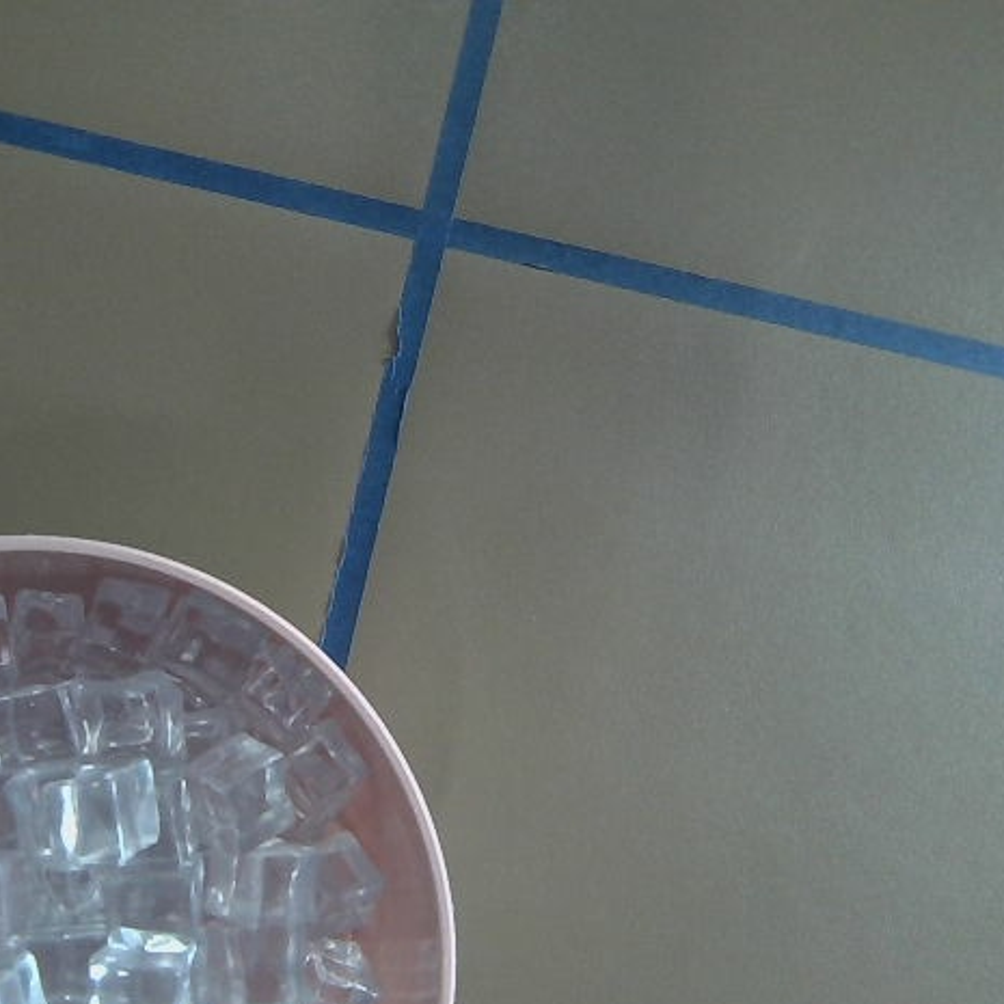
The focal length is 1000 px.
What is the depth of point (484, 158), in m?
0.331
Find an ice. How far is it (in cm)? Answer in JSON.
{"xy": [139, 972], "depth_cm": 27.4}
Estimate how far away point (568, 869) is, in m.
0.336
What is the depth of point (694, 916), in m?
0.337
